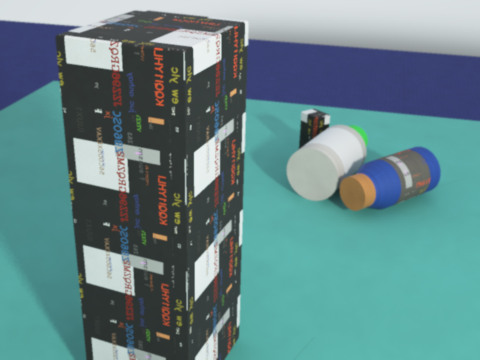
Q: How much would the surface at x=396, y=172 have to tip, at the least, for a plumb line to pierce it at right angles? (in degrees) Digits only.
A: 41
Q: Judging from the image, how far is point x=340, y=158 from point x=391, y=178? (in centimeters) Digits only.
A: 5.0
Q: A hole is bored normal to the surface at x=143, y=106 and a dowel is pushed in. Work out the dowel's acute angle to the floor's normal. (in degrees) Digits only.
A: 90
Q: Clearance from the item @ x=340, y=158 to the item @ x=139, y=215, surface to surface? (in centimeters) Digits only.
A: 20.5
